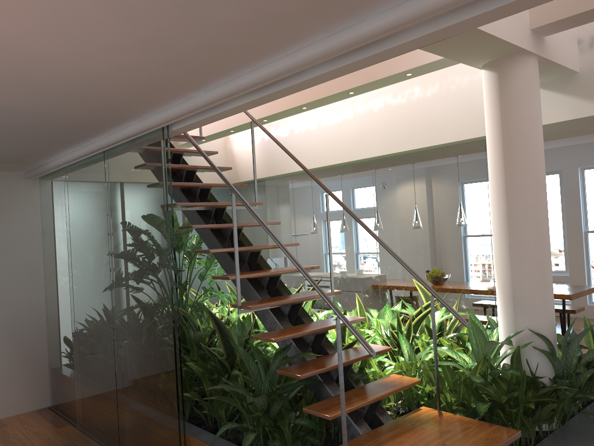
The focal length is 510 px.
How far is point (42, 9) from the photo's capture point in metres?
1.62

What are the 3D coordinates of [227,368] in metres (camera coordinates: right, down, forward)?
(-0.47, 0.98, 3.49)

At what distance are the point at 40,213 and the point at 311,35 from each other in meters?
4.19

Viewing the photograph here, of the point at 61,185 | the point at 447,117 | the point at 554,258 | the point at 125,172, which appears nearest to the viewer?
the point at 125,172

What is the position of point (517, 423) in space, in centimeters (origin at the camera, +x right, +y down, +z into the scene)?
(114, 104, 268)

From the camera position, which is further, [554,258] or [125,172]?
[554,258]

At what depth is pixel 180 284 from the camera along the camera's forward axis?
183 inches

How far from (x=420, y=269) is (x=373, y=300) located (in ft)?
2.20

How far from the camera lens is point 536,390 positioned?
2.92 meters

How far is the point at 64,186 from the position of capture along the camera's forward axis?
15.2 feet

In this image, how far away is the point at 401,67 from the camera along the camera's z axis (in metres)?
3.72

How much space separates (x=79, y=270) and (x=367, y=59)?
3.25m

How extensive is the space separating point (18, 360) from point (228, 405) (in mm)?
2860

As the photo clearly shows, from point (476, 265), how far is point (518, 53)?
187 cm

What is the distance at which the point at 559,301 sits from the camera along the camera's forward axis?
830 centimetres

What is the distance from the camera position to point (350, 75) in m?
4.08

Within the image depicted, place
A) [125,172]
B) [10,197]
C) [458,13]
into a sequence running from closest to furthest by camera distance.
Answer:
[458,13]
[125,172]
[10,197]

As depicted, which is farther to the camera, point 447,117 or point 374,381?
point 447,117

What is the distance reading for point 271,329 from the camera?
3234mm

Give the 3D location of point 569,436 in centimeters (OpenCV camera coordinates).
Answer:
(152, 119, 286)

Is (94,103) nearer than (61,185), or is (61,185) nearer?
(94,103)

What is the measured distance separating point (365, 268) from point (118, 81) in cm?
339

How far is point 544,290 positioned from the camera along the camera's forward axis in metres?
3.06
